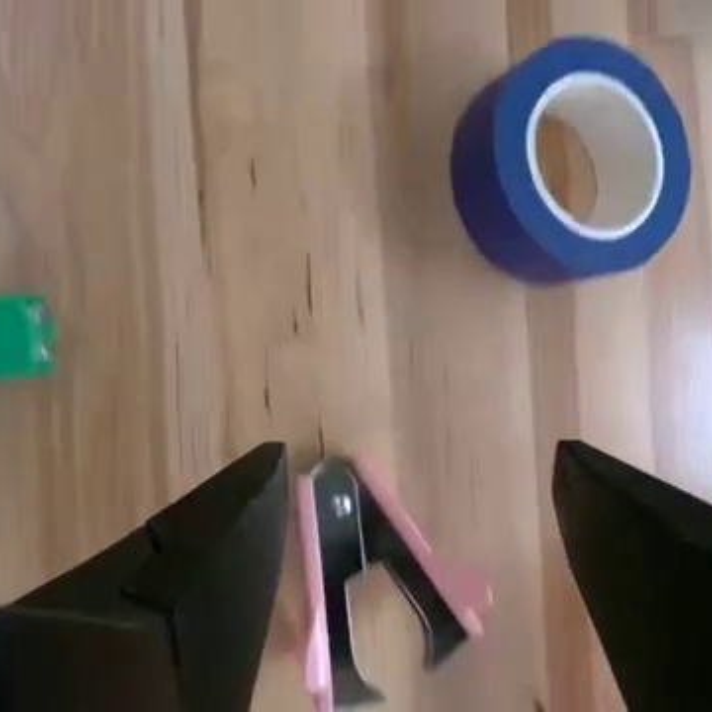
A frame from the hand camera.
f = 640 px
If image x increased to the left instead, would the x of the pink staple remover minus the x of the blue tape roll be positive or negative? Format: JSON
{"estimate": "positive"}
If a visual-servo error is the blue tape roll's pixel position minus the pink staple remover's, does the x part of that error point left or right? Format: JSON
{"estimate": "right"}
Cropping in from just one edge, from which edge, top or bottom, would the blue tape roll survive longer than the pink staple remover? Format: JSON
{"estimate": "bottom"}
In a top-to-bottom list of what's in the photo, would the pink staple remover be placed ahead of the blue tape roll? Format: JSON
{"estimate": "no"}
